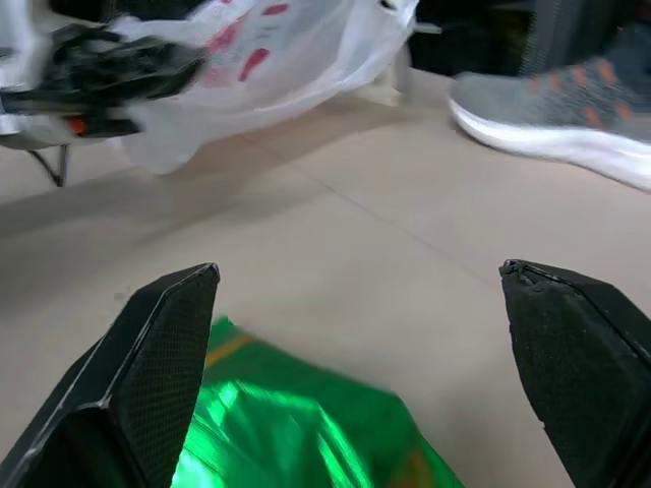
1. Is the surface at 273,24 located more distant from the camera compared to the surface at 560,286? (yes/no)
Yes
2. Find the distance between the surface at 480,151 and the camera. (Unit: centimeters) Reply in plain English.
The camera sees the surface at 480,151 at a depth of 42.4cm.
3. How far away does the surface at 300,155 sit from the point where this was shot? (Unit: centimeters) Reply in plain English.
The surface at 300,155 is at a depth of 43.5cm.
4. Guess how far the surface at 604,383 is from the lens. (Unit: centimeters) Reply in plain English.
The camera is separated from the surface at 604,383 by 6.3cm.
